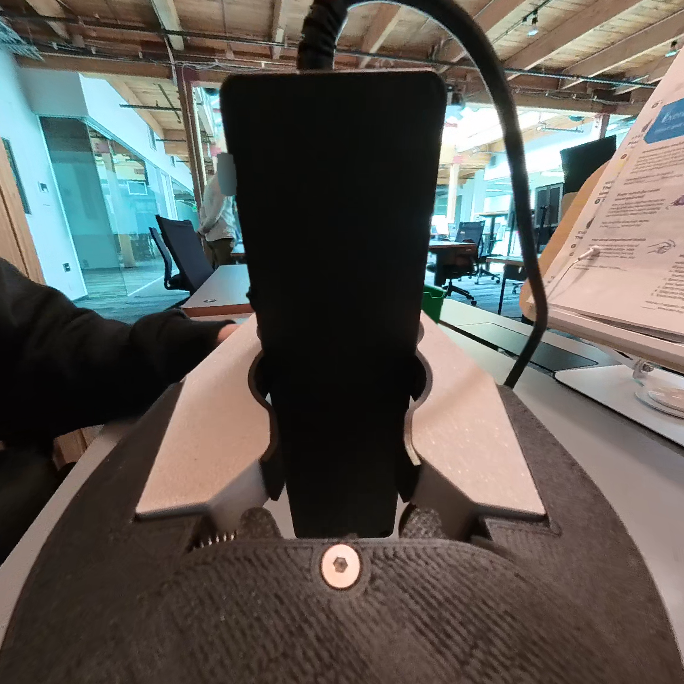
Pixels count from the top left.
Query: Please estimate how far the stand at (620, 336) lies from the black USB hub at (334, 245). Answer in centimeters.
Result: About 36.3 centimeters
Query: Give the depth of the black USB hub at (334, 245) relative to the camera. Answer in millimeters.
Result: About 81 millimeters
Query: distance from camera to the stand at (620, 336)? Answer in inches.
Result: About 12.6 inches
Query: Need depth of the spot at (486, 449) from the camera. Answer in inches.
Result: About 2.9 inches
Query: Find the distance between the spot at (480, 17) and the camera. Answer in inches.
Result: About 156.3 inches
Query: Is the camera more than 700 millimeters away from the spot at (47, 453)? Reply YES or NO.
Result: NO
